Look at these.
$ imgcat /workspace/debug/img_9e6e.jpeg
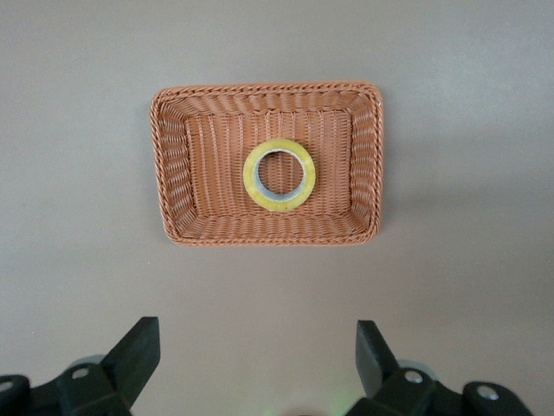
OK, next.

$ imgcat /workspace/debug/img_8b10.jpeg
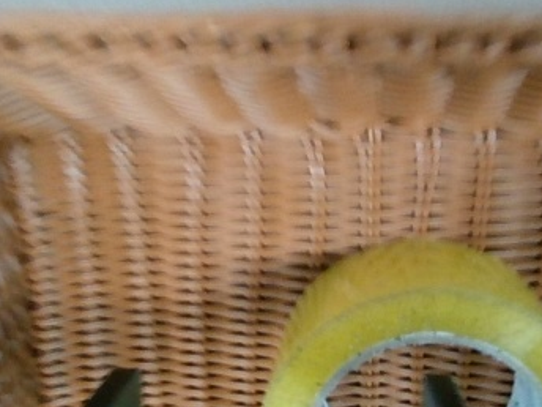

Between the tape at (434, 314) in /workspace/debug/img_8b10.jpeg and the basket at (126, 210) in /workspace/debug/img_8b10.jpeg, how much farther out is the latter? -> About 0.059 m.
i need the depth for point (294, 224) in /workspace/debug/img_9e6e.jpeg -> About 0.569 m.
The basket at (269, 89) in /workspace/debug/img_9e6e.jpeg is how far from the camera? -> About 0.488 m.
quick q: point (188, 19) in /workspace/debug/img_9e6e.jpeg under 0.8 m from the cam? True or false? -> True.
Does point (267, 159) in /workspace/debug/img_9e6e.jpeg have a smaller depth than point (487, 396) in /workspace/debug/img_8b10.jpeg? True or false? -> False.
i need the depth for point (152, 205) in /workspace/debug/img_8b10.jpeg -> About 0.241 m.
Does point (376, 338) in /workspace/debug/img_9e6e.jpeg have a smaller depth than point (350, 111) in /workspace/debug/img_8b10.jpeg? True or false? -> True.
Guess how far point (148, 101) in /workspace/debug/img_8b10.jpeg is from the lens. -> About 0.207 m.
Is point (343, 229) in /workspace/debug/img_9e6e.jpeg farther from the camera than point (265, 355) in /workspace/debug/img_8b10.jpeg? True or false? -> True.
